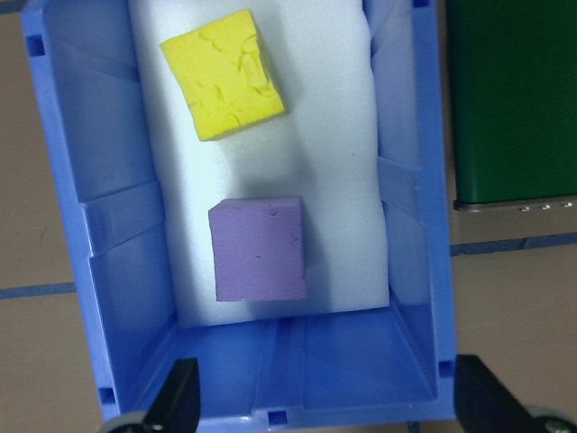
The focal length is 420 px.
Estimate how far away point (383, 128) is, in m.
0.287
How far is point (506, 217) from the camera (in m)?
0.348
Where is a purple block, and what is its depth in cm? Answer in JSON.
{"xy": [257, 232], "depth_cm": 26.3}
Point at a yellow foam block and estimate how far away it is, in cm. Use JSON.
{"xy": [215, 62], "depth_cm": 24.5}
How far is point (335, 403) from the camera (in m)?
0.235
